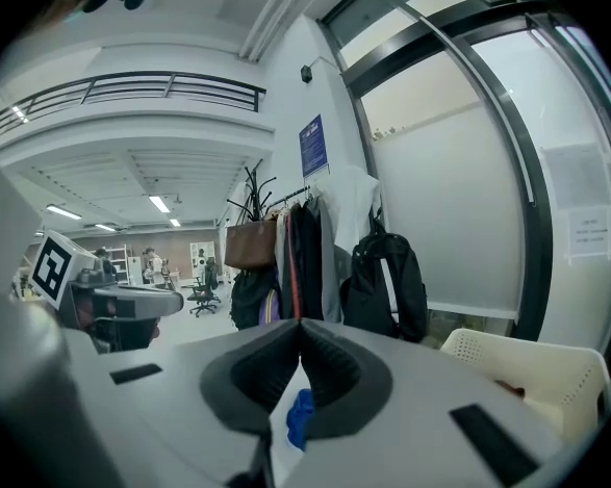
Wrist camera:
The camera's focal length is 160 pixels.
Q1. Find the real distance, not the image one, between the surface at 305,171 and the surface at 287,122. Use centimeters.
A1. 72.2

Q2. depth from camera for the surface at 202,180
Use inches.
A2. 102.8

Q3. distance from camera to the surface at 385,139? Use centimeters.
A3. 100.2

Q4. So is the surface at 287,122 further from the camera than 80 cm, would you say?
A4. yes

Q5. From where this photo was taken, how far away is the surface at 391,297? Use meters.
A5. 0.541

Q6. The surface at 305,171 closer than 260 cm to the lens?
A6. yes

